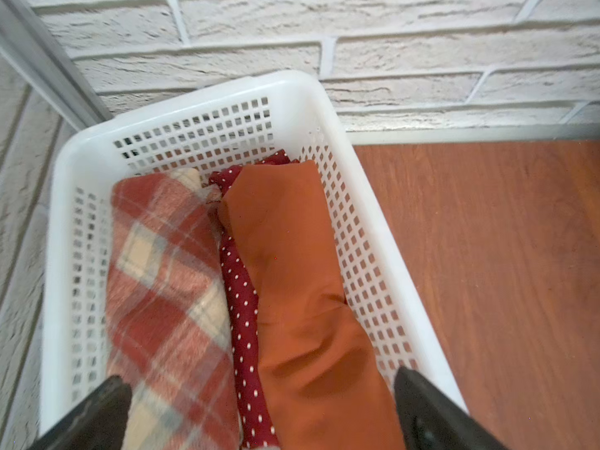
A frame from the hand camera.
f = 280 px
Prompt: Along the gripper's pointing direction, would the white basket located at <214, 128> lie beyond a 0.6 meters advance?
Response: no

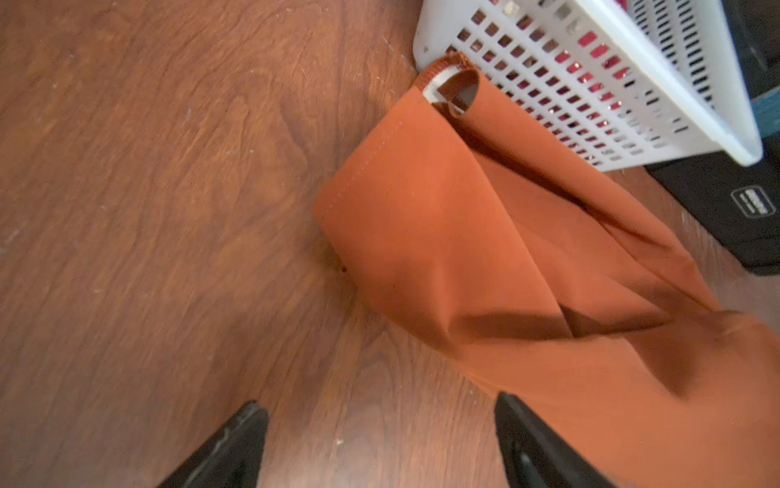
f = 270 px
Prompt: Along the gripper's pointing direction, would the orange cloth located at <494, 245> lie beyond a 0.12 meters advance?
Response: no

